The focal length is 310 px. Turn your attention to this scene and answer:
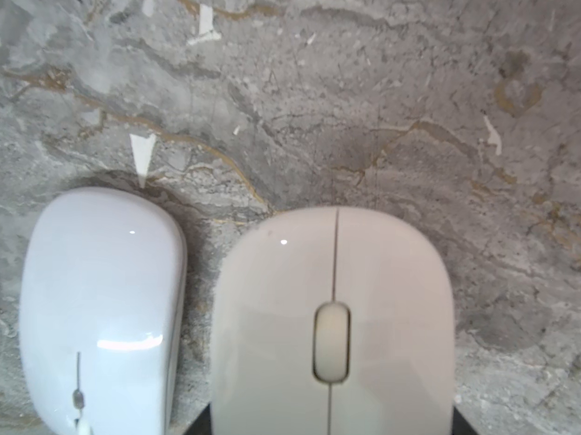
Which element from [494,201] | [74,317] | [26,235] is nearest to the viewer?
[494,201]

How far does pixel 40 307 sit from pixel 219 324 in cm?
9.4

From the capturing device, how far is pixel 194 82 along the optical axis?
11.7cm

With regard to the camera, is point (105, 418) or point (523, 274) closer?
point (523, 274)

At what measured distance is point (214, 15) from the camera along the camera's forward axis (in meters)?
0.111

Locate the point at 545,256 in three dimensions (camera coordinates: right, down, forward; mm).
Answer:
(93, 13, 101)

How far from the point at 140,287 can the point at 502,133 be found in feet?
0.444

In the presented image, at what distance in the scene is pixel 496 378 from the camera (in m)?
0.114

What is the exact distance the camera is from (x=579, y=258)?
0.099 meters

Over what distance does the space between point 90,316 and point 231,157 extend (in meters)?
0.074

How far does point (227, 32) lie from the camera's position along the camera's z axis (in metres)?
0.112

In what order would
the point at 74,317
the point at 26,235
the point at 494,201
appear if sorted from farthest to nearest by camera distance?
the point at 26,235 > the point at 74,317 > the point at 494,201

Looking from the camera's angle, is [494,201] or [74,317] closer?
[494,201]

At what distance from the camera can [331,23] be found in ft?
0.340

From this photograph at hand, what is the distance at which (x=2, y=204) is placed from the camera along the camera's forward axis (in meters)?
0.146

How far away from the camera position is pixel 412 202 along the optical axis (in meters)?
0.108

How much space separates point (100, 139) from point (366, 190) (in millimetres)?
101

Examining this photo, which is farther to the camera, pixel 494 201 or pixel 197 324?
pixel 197 324

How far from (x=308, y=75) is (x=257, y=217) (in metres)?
0.051

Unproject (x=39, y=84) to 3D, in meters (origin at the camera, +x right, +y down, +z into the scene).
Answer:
(-0.090, -0.045, 0.130)

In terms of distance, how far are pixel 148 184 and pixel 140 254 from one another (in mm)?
27

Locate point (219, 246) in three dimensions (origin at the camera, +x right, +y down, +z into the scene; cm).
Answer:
(-2.7, 1.1, 12.9)

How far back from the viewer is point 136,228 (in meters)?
0.120
